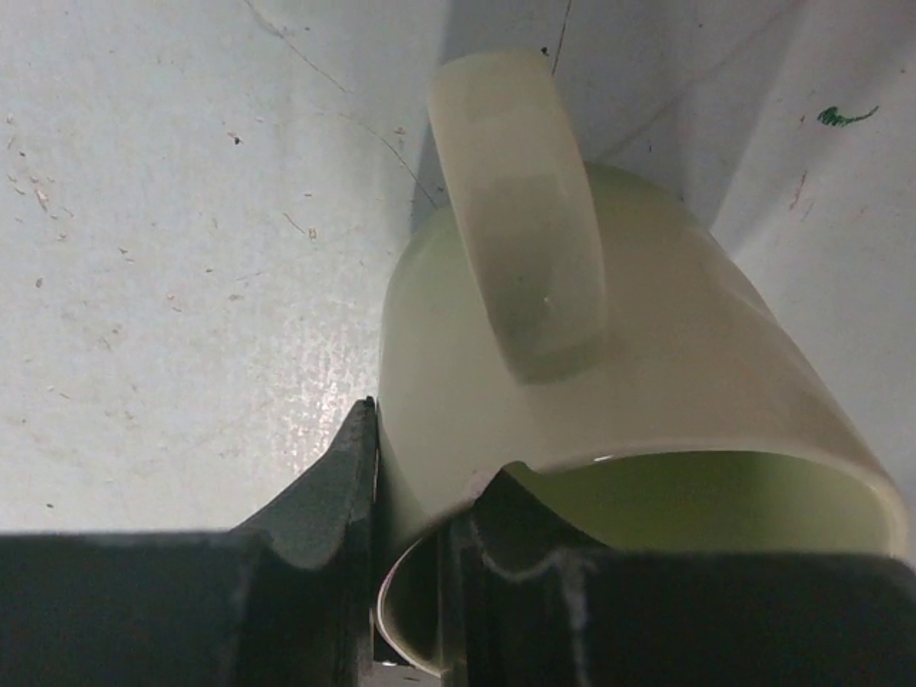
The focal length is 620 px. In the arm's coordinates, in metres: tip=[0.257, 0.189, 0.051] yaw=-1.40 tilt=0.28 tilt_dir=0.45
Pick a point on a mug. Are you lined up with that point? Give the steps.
Mug: pixel (594, 364)
Going straight down, the gripper lands at: (409, 413)
Offset right in the picture ≈ 0.030 m
Offset up in the picture ≈ 0.050 m
Picture right, in the arm's axes = (cos(yaw), sin(yaw)) = (cos(-1.40), sin(-1.40)) = (0.170, -0.985)
Picture up, in the arm's axes = (-sin(yaw), cos(yaw)) = (0.985, 0.170)
Move = offset right · picture right + offset up · picture up = 0.030 · (0.170, -0.985) + 0.050 · (0.985, 0.170) = (0.054, -0.021) m
Goal = tip + move = (0.257, 0.189) + (0.054, -0.021) = (0.311, 0.168) m
Length of the move = √(0.054² + (-0.021)²) = 0.058 m
Lined up (within 0.02 m)? 0.058 ≥ 0.02, so no
